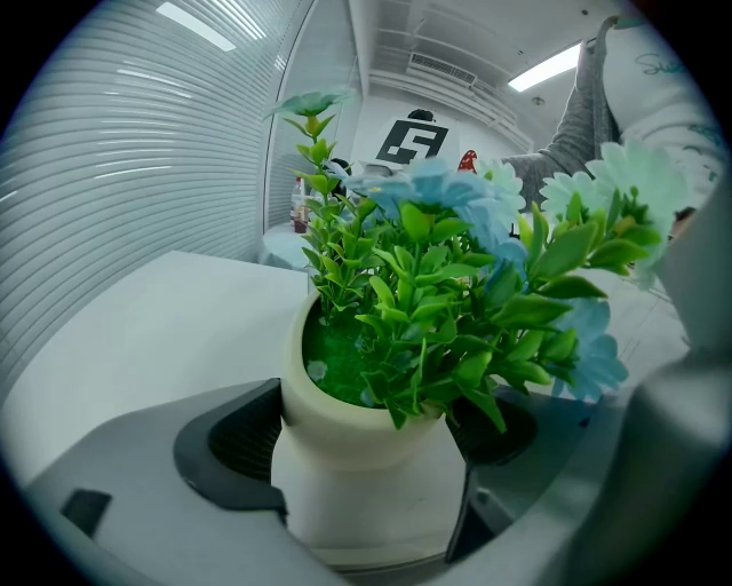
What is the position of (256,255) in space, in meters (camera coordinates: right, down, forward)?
(-0.531, -0.190, 0.746)

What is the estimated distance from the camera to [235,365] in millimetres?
129

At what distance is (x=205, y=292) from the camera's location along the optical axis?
19.3 cm

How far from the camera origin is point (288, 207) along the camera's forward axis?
0.920 metres

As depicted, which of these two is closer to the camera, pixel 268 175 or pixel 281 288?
pixel 281 288

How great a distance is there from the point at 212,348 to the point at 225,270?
0.577 ft

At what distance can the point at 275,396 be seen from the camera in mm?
79

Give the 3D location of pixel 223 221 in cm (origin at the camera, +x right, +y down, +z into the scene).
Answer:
(-50.3, -26.0, 48.0)

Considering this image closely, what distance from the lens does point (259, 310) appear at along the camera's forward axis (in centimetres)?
19.7

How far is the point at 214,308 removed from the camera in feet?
0.577

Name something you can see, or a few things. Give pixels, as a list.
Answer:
- white pot [353, 433]

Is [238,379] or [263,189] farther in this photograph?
[263,189]

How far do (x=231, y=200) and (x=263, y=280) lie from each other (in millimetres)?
511

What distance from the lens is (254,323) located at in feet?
0.583

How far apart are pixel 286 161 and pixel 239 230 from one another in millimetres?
477

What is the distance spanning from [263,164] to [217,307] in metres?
0.744

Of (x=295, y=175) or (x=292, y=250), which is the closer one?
(x=292, y=250)

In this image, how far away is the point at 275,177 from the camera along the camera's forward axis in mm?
687
